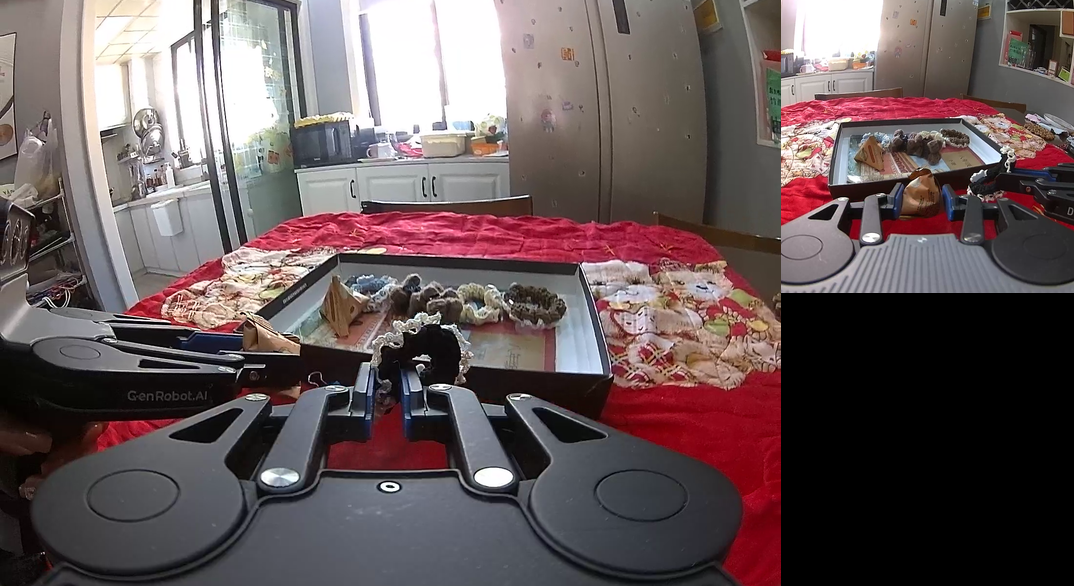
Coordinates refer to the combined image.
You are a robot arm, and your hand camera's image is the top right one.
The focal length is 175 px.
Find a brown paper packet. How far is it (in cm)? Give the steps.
Pixel: (921, 196)
Endpoints: (921, 175), (921, 217)
Size in pixels = 217 - 175 = 42 px
Real size ≈ 3.4 cm
Distance from the camera = focal length * real size / size in pixels = 175 * 3.4 / 42 = 14.2 cm
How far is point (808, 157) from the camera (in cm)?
30.0
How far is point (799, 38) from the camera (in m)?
1.475
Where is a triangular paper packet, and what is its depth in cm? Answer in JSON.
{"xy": [870, 156], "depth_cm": 28.4}
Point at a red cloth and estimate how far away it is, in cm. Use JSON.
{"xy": [796, 203], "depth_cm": 19.9}
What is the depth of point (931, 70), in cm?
149.1
